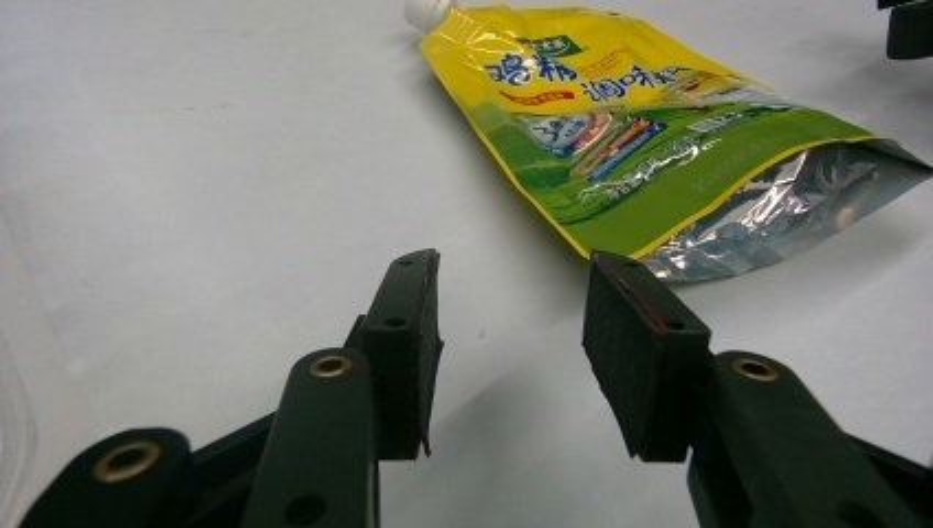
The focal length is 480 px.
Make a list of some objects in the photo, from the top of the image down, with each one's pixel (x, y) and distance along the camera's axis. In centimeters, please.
- yellow green seasoning pouch: [628, 139]; 15.6 cm
- black plastic part: [399, 337]; 8.5 cm
- black plastic part: [645, 348]; 8.7 cm
- black plastic part: [793, 465]; 6.0 cm
- black plastic part: [317, 467]; 6.1 cm
- black plastic part: [135, 478]; 6.0 cm

